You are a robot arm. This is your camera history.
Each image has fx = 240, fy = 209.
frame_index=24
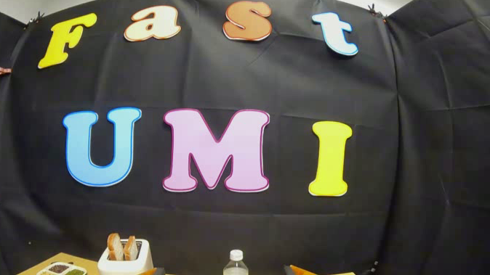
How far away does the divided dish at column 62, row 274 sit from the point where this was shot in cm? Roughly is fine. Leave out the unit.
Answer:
45
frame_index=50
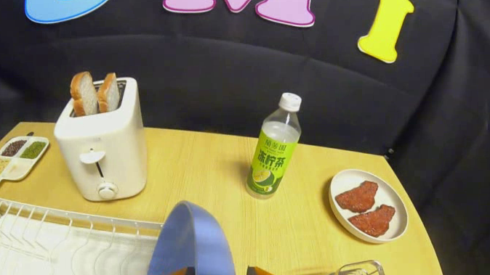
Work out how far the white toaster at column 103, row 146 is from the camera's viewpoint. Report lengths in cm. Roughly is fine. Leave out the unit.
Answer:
27
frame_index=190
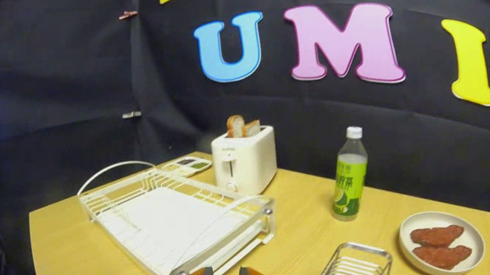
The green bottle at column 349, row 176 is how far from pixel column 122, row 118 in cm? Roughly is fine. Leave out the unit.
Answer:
106
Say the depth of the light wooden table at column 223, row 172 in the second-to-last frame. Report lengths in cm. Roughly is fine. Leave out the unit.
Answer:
45
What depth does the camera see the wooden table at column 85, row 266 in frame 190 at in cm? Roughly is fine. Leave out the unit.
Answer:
32
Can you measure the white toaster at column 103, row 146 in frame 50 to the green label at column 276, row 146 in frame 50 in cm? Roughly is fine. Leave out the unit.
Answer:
24
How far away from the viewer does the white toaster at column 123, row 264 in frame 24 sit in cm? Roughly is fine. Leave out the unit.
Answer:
40
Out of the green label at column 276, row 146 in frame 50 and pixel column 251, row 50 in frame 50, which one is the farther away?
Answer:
pixel column 251, row 50 in frame 50
